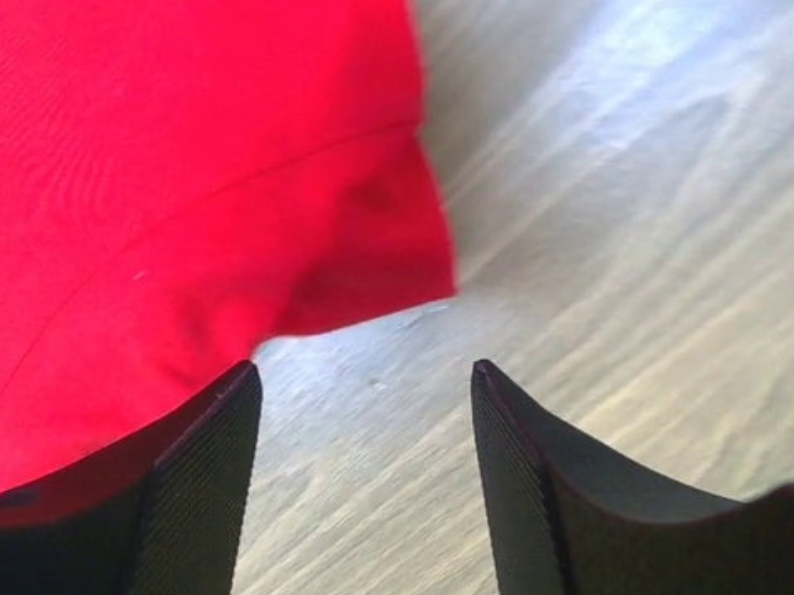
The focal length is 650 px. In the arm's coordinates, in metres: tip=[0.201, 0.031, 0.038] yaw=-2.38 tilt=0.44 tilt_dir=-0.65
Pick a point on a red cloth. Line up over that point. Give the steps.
Red cloth: at (140, 163)
Going straight down, the gripper lands at: (374, 321)
Offset right in the picture ≈ -0.055 m
Offset up in the picture ≈ 0.044 m
Picture right, in the arm's axes = (cos(yaw), sin(yaw)) = (cos(-2.38), sin(-2.38)) = (-0.724, -0.690)
Picture up, in the arm's axes = (-sin(yaw), cos(yaw)) = (0.690, -0.724)
Move = offset right × picture right + offset up × picture up = -0.055 × (-0.724, -0.690) + 0.044 × (0.690, -0.724) = (0.070, 0.006) m
New position = tip + move = (0.201, 0.031) + (0.070, 0.006) = (0.271, 0.037) m
Distance to move = √(0.070² + 0.006²) = 0.070 m
Lined up already (within 0.02 m)? 0.070 ≥ 0.02, so no
